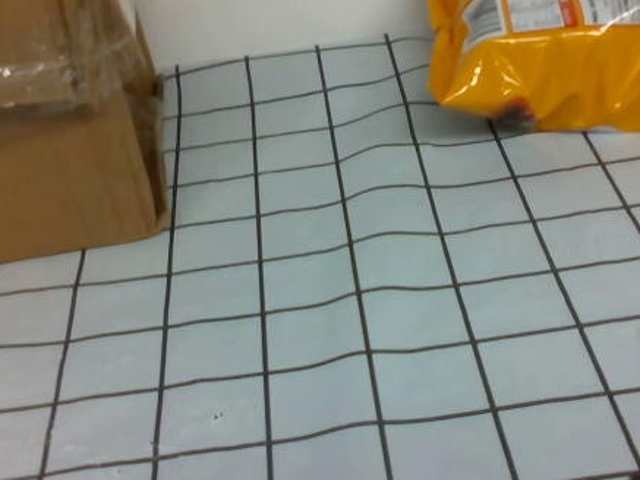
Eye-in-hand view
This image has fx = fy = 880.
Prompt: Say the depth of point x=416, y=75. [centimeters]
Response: That's 53.5 cm.

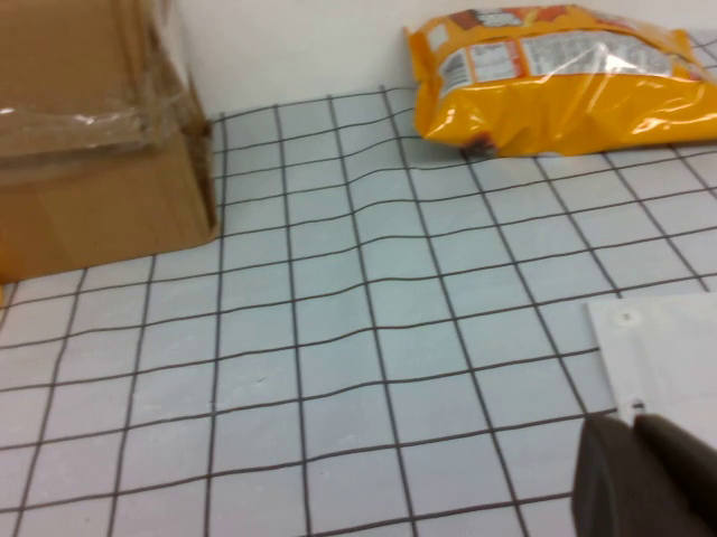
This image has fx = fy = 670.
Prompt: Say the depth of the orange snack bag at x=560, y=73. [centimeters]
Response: That's 43.6 cm.

